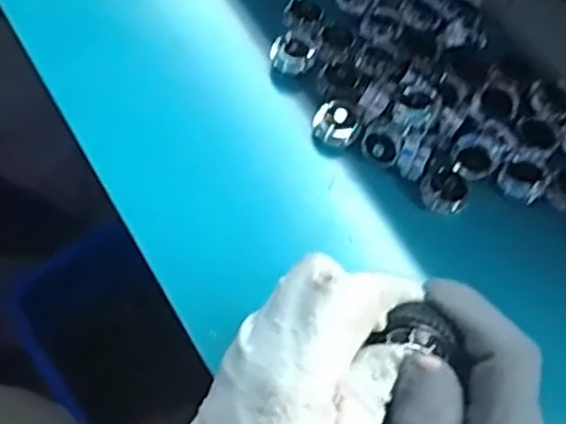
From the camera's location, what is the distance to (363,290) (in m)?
0.26

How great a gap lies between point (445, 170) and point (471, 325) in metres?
0.13

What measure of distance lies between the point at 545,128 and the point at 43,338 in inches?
20.13

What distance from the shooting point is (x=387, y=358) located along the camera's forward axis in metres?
0.26

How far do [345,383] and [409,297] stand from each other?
4.3cm

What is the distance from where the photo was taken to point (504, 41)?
41.2 cm

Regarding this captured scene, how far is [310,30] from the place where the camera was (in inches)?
16.04

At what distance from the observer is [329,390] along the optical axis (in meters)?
0.24

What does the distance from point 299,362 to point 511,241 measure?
0.641 ft

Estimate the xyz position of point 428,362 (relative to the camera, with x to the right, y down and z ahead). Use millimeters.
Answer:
(52, 55, 256)

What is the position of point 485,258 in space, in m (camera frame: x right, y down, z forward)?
(0.112, 0.027, 0.400)

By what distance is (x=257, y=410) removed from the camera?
0.24m

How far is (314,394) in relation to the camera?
0.24 metres

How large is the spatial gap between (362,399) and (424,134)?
16.4 cm

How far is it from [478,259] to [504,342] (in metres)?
0.15

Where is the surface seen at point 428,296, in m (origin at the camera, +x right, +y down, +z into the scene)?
(0.056, 0.033, 0.275)

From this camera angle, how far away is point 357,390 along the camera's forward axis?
0.26 meters

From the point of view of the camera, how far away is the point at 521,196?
1.224 feet
